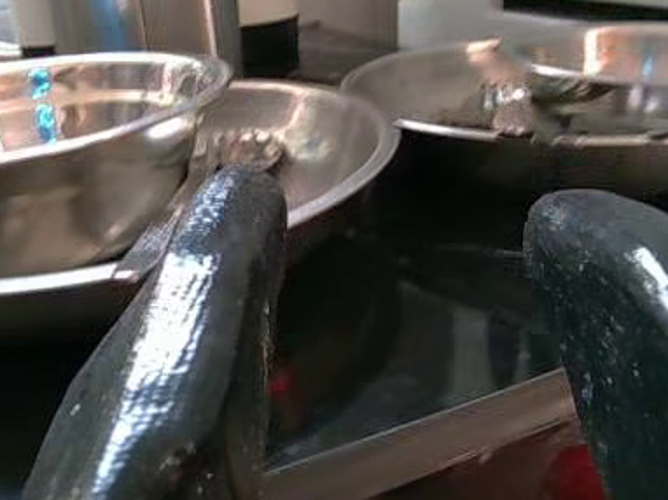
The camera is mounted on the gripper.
* **camera depth of the spot at pixel [417, 313]:** 19.6cm
* **the spot at pixel [329, 116] or the spot at pixel [646, 70] in front:** the spot at pixel [329, 116]
* **the spot at pixel [259, 247] observed depth:** 7.7cm
* **relative depth the spot at pixel [163, 60] wrt the spot at pixel [600, 404]:** 18.4cm
